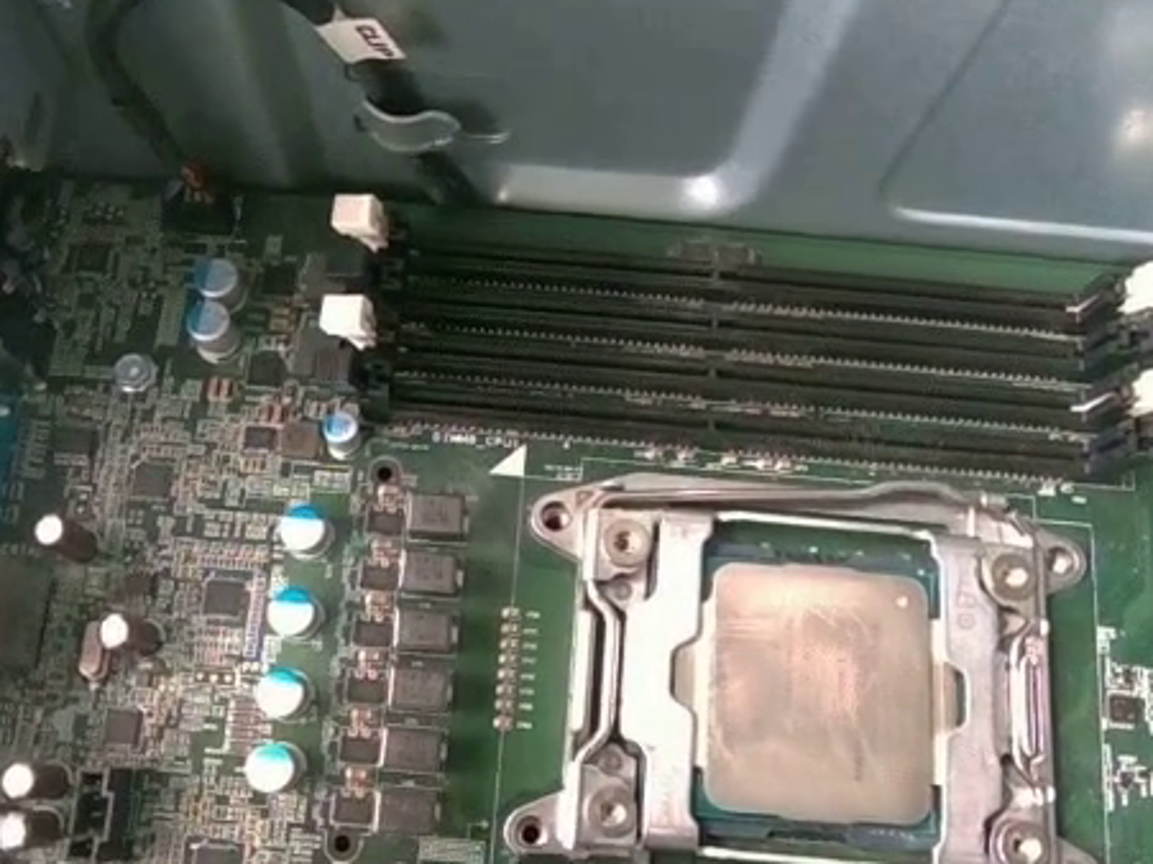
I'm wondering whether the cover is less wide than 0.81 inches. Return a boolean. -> False
